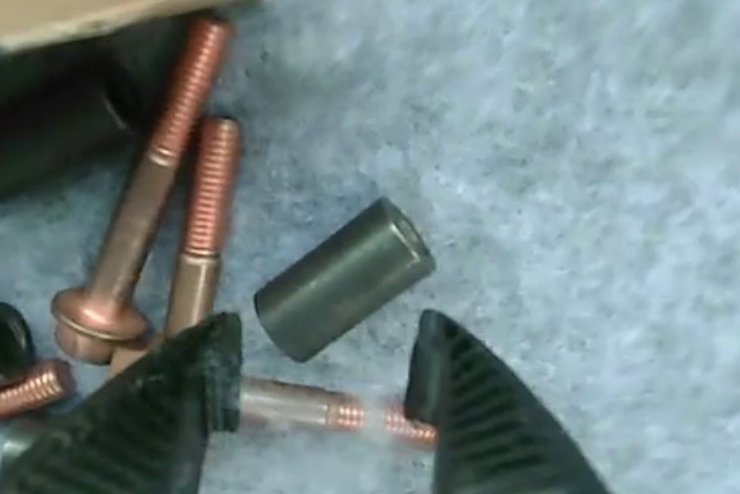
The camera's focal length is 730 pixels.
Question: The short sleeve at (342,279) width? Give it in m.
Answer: 0.017 meters.

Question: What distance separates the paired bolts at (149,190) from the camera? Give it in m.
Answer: 0.150 meters.

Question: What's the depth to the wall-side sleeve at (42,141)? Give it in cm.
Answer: 14.2 centimeters.

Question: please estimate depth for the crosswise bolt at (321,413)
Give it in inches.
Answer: 6.4 inches.

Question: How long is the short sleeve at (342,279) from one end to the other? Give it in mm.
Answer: 37 millimeters.

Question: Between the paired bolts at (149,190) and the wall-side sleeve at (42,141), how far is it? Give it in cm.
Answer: 2.3 centimeters.

